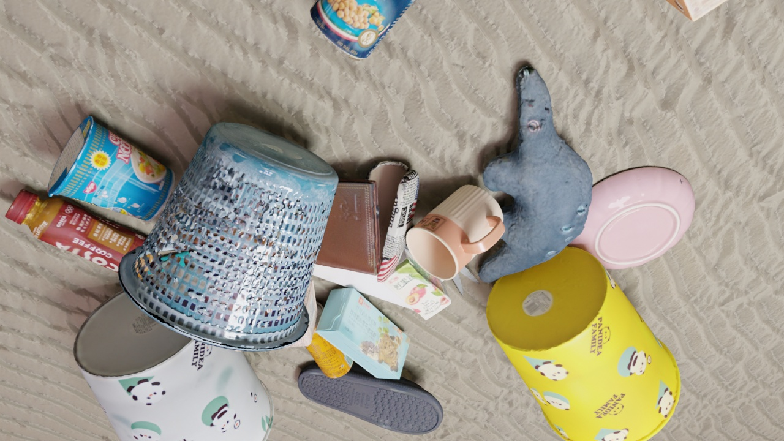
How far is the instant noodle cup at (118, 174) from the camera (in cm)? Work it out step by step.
Edge pixels: (62, 150), (157, 213)
Real size ≈ 13.3 cm
Size in pixels = √((157 − 62)² + (213 − 150)²) = 114 px
Focal length ≈ 560 px
Distance = focal length × real size ÷ size in pixels = 560 × 13.3 ÷ 114 = 65.3 cm
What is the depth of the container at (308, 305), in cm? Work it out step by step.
Edge pixels: (311, 279), (245, 351)
Real size ≈ 14.1 cm
Size in pixels = √((311 − 245)² + (351 − 279)²) = 98 px
Distance = focal length × real size ÷ size in pixels = 560 × 14.1 ÷ 98 = 80.6 cm
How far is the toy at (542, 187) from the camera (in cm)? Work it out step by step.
Edge pixels: (531, 66), (520, 271)
Real size ≈ 27.3 cm
Size in pixels = √((531 − 520)² + (271 − 66)²) = 205 px
Distance = focal length × real size ÷ size in pixels = 560 × 27.3 ÷ 205 = 74.6 cm
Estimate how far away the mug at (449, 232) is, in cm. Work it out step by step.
Edge pixels: (417, 264), (495, 199)
Real size ≈ 13.0 cm
Size in pixels = √((495 − 417)² + (264 − 199)²) = 102 px
Distance = focal length × real size ÷ size in pixels = 560 × 13.0 ÷ 102 = 71.4 cm
